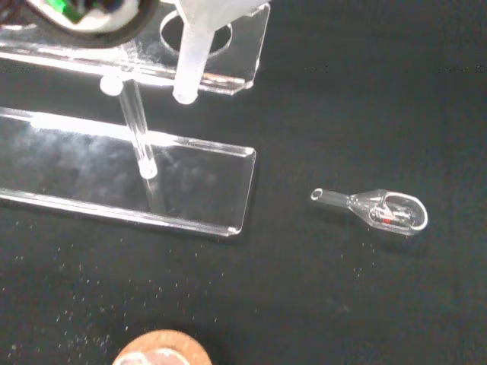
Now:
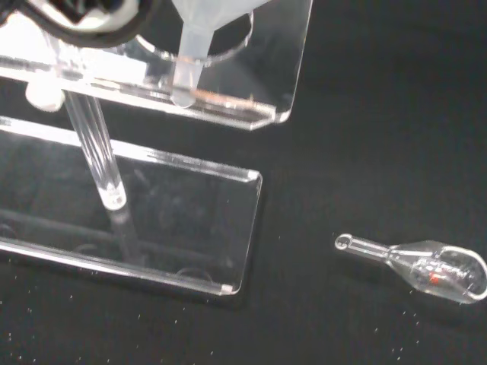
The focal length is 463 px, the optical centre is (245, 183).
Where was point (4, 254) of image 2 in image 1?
[73, 213]
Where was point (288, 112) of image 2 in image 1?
[251, 82]
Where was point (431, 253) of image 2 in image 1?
[380, 198]
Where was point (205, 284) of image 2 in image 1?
[216, 228]
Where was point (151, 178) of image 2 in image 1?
[175, 155]
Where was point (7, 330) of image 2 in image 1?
[78, 263]
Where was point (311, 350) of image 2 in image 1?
[294, 269]
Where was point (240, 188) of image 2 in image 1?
[239, 161]
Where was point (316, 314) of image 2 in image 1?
[298, 246]
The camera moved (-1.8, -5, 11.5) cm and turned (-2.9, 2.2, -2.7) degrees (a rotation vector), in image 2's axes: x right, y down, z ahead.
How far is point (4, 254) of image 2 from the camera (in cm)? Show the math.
Same point in image 1: (73, 213)
Lens distortion: small
With the camera's turn undone = (73, 213) rotated by (2.9, -2.2, 2.7) degrees = (52, 181)
Parallax in y = 181 - 254 = -73 px
Pixels from centre = 181 - 183 = -2 px
Depth = (focal length * move down - pixels from centre * move ahead) / parallax = (463 * (-5) - (-2) * 11.5) / (-73) = (-2315 - (-23)) / (-73) = -2292 / (-73) = 31.4 cm
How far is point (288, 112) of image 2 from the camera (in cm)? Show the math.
Same point in image 1: (251, 82)
Lens distortion: small
With the camera's turn undone = (251, 82) rotated by (2.9, -2.2, 2.7) degrees = (239, 57)
Parallax in y = 57 - 112 = -55 px
Pixels from centre = 57 - 183 = -126 px
Depth = (focal length * move down - pixels from centre * move ahead) / parallax = (463 * (-5) - (-126) * 11.5) / (-55) = (-2315 - (-1449)) / (-55) = -866 / (-55) = 15.7 cm
